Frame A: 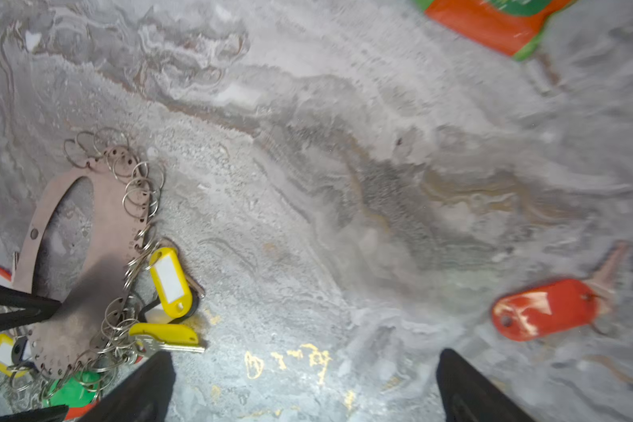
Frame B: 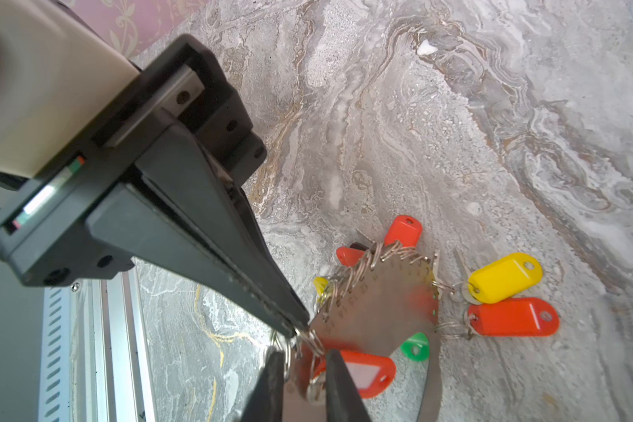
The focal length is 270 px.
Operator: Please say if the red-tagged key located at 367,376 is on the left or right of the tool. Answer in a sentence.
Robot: To reach the red-tagged key located at 367,376, the hand has to go right.
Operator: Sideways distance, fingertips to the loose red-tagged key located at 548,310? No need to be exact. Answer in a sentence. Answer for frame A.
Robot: Measured sideways from the fingers, the position of the loose red-tagged key located at 548,310 is 0.13 m to the right.
